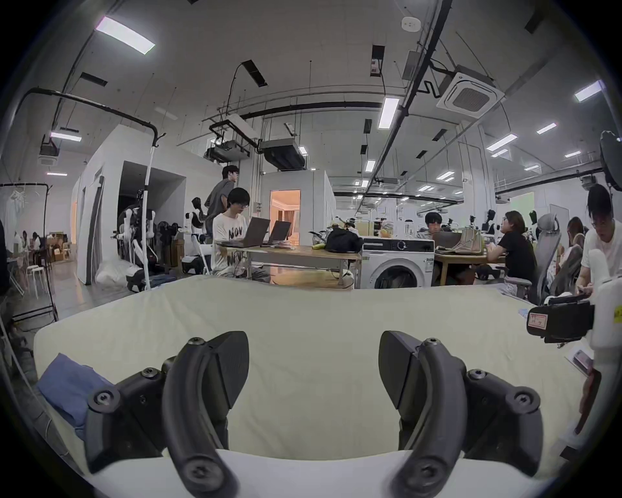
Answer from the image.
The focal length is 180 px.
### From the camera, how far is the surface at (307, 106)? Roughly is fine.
324cm.

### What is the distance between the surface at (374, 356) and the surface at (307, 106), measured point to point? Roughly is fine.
444cm.

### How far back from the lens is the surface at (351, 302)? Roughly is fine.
78cm.

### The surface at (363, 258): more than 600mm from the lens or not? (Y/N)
Y.

